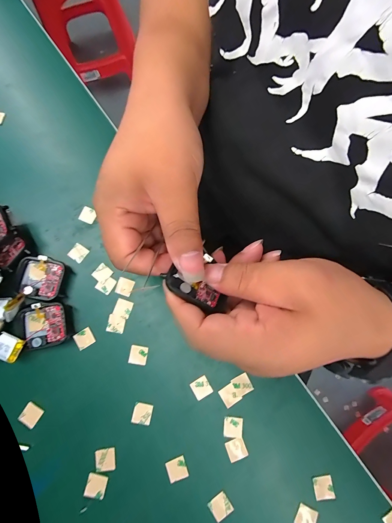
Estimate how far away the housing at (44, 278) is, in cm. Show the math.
Endpoints: (18, 272), (65, 272)
True size ≈ 4.3 cm
Size in pixels = 65 - 18 = 47 px
Focal length ≈ 260 px
Distance = focal length × true size / size in pixels = 260 × 4.3 / 47 = 23.8 cm
